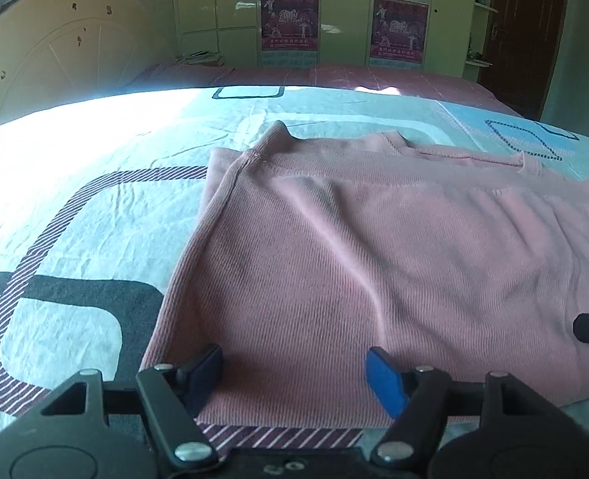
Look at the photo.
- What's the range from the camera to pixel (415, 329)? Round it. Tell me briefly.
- Relative to the camera, pixel (415, 329) sits at a depth of 17 cm.
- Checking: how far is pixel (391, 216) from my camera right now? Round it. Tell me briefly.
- The range from the camera to pixel (391, 216) is 24 cm.
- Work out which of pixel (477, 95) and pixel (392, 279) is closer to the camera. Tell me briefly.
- Between pixel (392, 279) and pixel (477, 95), the nearer to the camera turns out to be pixel (392, 279).
